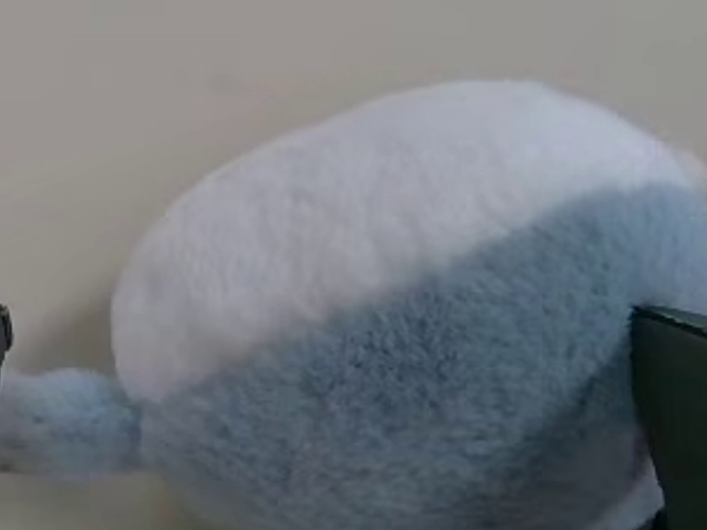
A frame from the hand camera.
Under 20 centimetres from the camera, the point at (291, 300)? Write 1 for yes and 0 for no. 1
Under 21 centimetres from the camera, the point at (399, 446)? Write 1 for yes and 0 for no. 1
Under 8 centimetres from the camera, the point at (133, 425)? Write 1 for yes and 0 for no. 0
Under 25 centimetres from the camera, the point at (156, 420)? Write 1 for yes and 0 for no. 1
